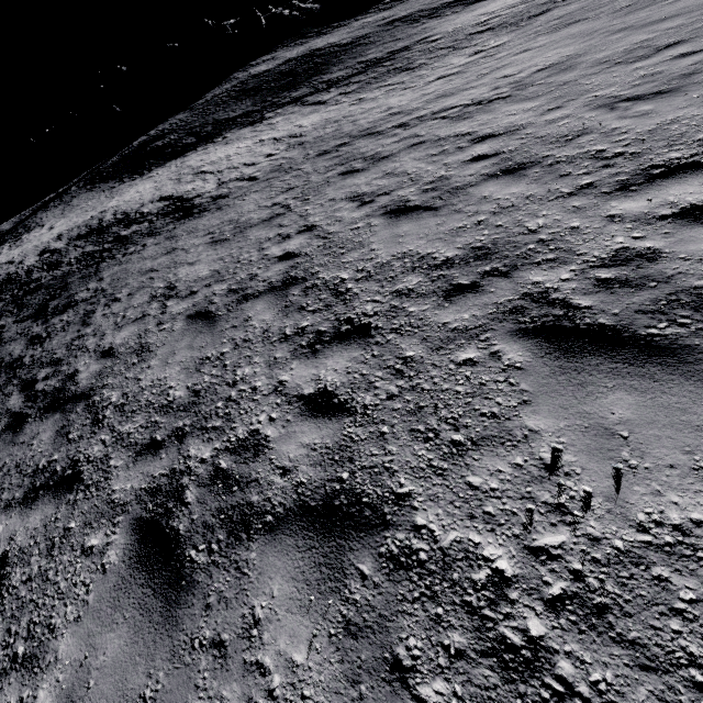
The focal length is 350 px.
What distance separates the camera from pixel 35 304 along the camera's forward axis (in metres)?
13.7

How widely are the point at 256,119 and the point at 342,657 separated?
33.7 m

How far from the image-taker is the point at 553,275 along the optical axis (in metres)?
3.58

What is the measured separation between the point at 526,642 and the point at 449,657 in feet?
1.33

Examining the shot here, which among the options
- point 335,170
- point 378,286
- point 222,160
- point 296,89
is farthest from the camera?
point 296,89

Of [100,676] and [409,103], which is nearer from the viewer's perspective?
[100,676]

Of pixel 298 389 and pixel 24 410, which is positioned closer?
pixel 298 389

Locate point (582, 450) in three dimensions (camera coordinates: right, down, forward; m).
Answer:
(1.52, 0.66, 2.32)

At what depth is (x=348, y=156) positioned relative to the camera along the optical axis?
35.8 ft

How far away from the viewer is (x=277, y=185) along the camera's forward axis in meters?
11.9

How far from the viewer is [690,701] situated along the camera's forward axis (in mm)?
1476

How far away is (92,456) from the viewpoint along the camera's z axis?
465cm

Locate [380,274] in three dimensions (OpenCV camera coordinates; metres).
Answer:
(0.41, -1.09, 4.94)

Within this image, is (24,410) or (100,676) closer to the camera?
(100,676)

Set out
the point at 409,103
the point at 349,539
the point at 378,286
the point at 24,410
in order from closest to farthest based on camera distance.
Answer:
the point at 349,539
the point at 378,286
the point at 24,410
the point at 409,103

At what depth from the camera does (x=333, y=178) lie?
9664 millimetres

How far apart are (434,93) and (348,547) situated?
15593 mm

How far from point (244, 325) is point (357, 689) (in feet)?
14.9

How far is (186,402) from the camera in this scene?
4.61 meters

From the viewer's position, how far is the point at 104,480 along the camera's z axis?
13.6 ft

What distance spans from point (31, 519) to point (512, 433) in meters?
5.54

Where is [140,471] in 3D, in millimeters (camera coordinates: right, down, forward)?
(-2411, 1371, 4008)

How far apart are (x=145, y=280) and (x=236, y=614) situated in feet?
31.5
